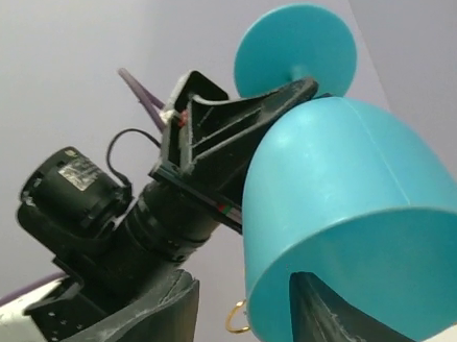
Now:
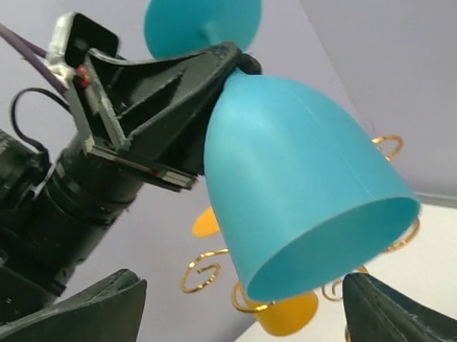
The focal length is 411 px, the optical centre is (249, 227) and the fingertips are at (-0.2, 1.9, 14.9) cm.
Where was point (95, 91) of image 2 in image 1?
[186, 129]
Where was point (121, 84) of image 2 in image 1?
[209, 123]
